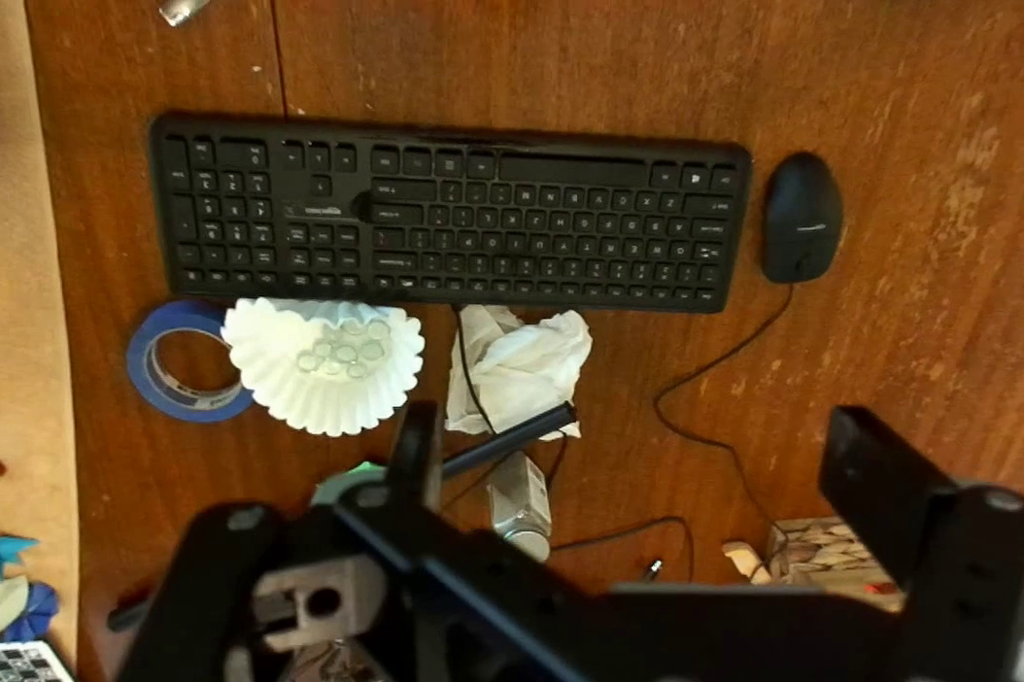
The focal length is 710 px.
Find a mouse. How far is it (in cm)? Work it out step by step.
Pixel: (802, 217)
Endpoints: (801, 280), (804, 151)
Size in the image = √((804 - 801)² + (280 - 151)²) = 129 px
Physical size ≈ 10.5 cm
Distance from the camera = focal length · physical size / size in the image = 710 · 10.5 / 129 = 57.8 cm
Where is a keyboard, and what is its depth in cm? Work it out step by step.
Pixel: (375, 215)
Endpoints: (156, 203), (738, 234)
Size in the image = √((738 - 156)² + (234 - 203)²) = 583 px
Physical size ≈ 45.7 cm
Distance from the camera = focal length · physical size / size in the image = 710 · 45.7 / 583 = 55.7 cm
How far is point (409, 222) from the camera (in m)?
0.552
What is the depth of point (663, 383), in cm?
66.8
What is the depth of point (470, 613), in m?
0.086
